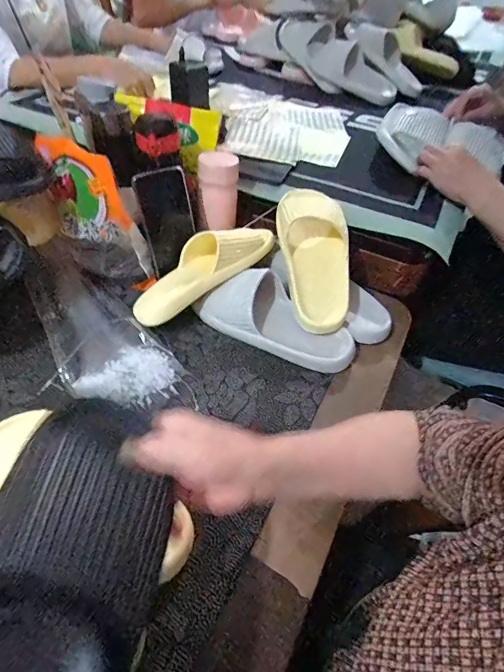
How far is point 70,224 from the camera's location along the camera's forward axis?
0.56 metres

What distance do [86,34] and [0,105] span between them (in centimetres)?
49.1

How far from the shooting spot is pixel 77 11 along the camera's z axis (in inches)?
43.85

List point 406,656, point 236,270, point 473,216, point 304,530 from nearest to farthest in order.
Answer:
point 406,656 < point 304,530 < point 236,270 < point 473,216

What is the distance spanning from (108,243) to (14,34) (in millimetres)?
849

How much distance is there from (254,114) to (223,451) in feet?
2.64

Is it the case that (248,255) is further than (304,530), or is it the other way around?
(248,255)

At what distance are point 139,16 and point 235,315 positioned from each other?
64.63 inches

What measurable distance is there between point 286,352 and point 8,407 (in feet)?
1.15

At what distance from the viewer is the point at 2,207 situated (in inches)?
21.32

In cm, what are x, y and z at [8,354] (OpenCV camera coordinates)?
(-30.9, 2.3, 49.1)

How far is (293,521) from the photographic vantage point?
1.292 ft

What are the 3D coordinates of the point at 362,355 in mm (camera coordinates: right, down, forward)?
(157, 27, 551)

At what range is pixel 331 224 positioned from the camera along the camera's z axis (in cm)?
55.4

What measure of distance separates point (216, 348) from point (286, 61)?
0.99 m

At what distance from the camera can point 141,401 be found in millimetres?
475

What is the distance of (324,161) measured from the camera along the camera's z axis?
0.79 metres

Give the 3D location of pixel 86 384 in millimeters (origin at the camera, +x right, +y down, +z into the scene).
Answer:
(-195, 57, 455)

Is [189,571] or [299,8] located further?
[299,8]

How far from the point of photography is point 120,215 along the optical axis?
0.53 meters

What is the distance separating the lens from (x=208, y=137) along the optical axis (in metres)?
0.64

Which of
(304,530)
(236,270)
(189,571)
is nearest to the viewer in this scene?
(189,571)
